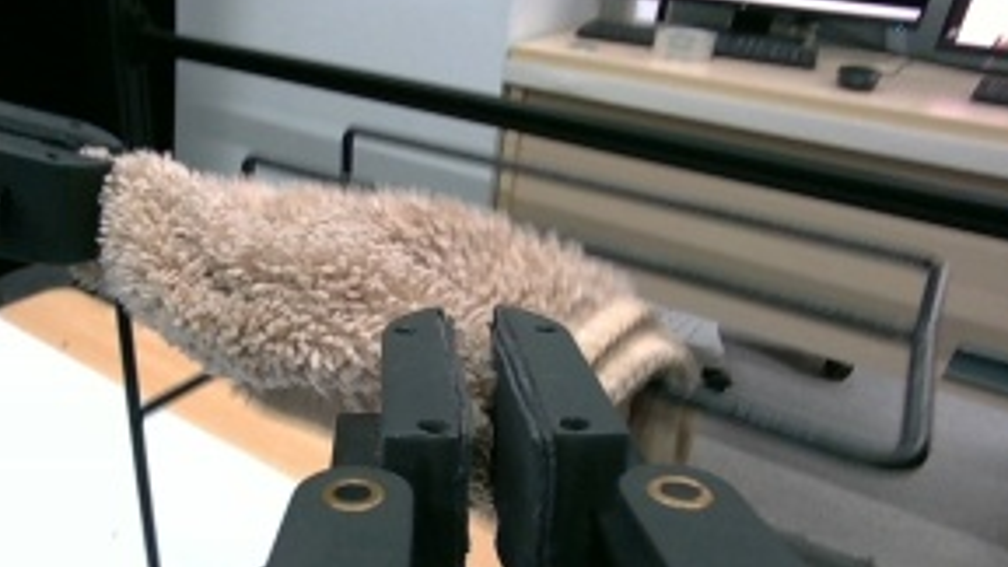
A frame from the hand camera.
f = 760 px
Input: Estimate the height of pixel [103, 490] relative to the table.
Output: 0 mm
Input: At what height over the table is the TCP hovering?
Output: 275 mm
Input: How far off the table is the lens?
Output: 334 mm
